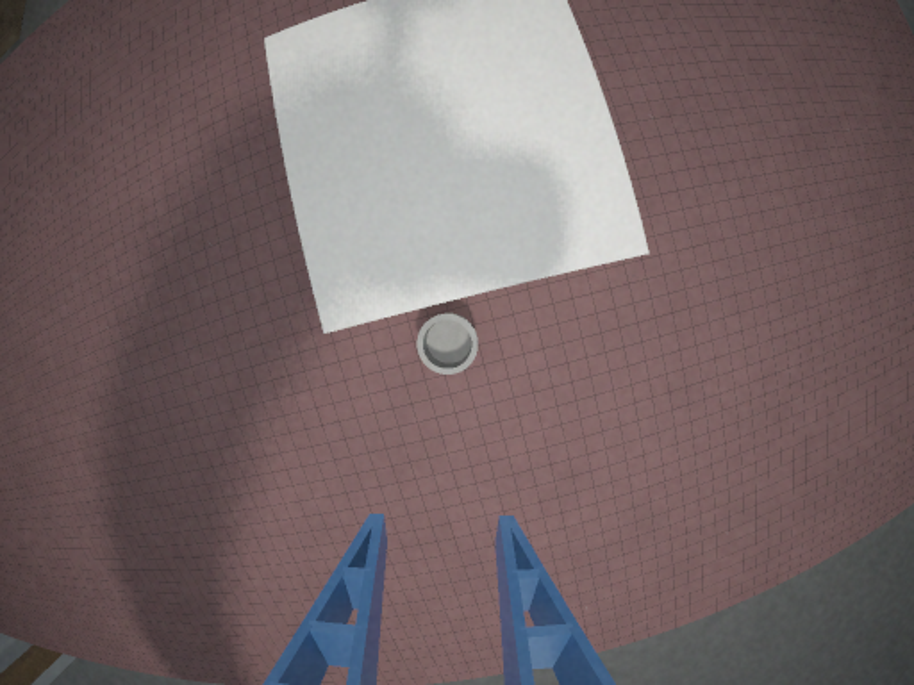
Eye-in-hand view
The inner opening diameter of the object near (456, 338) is 32 millimetres.
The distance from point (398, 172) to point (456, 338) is 117 millimetres.
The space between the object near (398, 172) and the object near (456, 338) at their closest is 7 millimetres.
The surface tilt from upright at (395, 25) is 90°.
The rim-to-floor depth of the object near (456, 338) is 18 millimetres.
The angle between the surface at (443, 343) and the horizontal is 0°.
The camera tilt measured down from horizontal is 82°.
